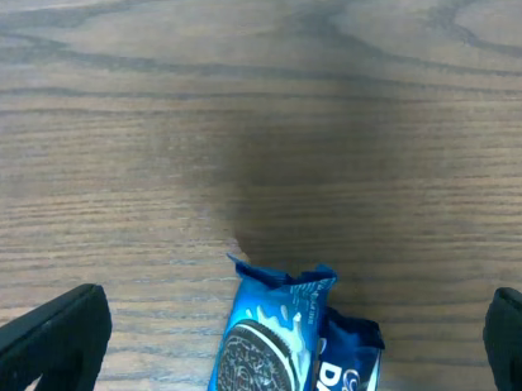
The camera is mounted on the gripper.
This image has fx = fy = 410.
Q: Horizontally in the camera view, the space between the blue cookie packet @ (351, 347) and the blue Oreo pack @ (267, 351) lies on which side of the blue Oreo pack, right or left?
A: right
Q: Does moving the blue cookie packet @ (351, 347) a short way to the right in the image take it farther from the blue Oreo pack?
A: yes
